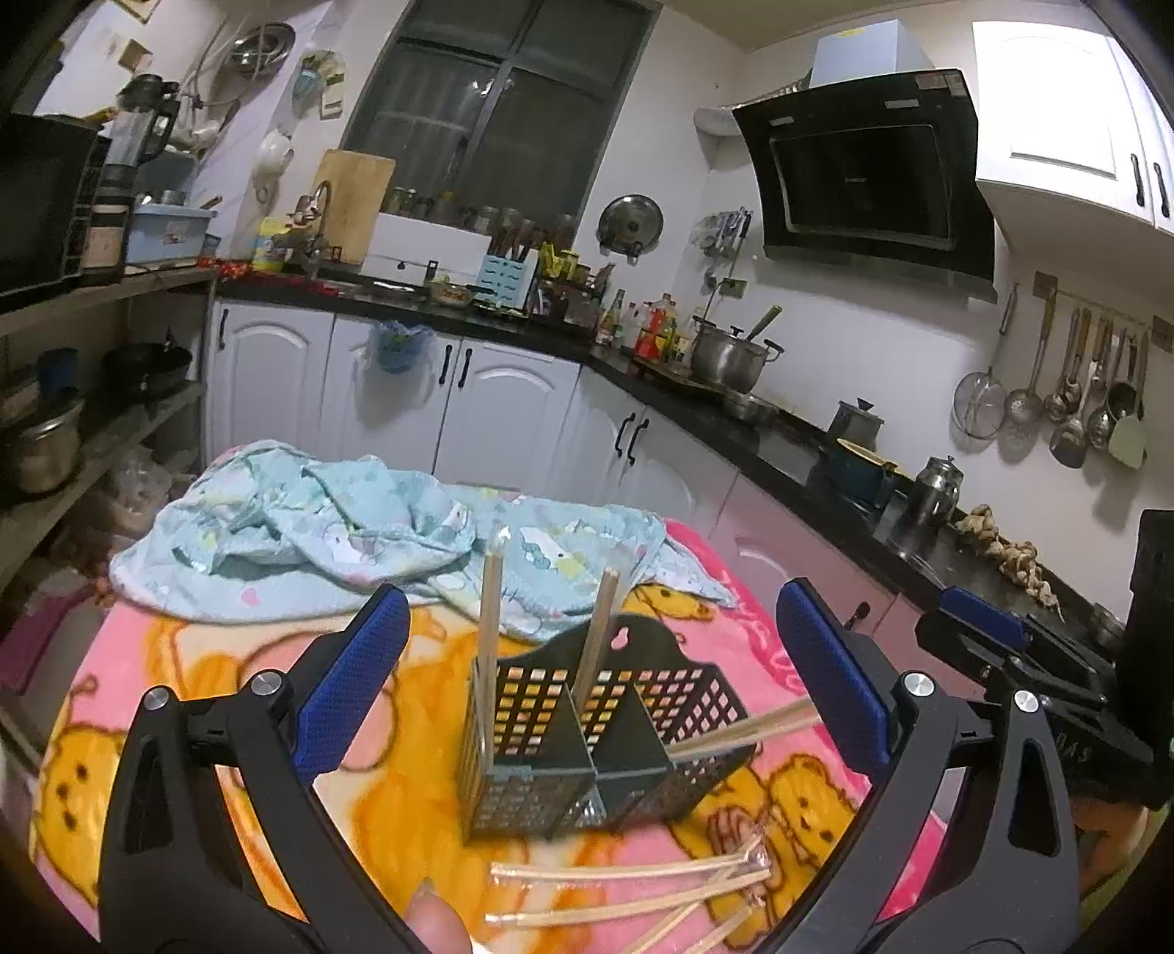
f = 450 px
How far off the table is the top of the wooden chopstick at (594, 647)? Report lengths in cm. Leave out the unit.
18.7
